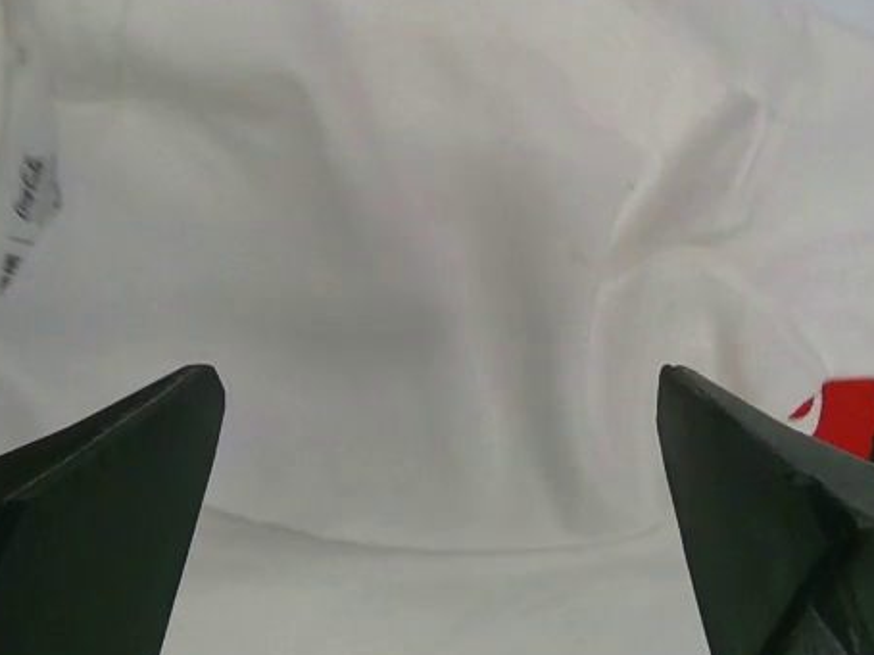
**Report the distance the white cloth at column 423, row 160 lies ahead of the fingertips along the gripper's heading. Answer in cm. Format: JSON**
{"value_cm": 8.8}

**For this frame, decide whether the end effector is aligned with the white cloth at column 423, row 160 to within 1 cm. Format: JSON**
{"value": false}

